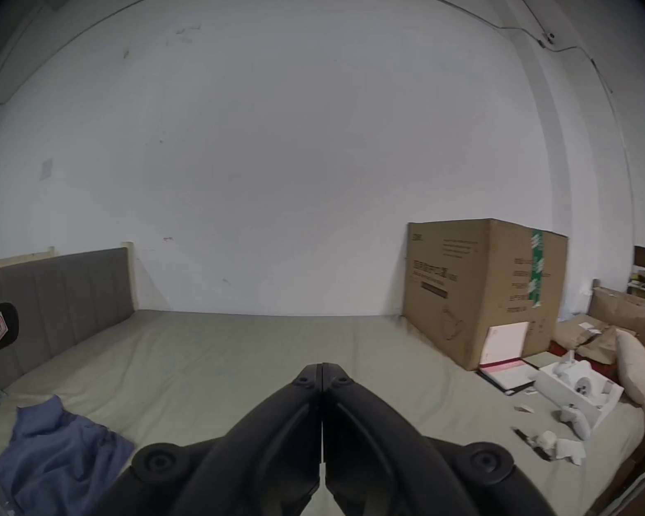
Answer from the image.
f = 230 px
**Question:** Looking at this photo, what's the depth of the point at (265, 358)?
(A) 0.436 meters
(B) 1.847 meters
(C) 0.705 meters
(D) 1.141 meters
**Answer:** C

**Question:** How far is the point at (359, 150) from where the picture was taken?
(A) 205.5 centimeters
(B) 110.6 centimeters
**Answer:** B

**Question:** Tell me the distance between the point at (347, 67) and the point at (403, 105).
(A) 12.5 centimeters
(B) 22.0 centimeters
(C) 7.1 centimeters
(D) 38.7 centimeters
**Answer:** D

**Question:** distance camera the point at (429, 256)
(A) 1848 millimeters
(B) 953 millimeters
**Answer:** B

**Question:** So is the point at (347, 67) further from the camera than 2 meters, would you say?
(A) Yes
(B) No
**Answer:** B

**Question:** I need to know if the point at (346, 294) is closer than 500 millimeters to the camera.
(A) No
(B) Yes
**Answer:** A

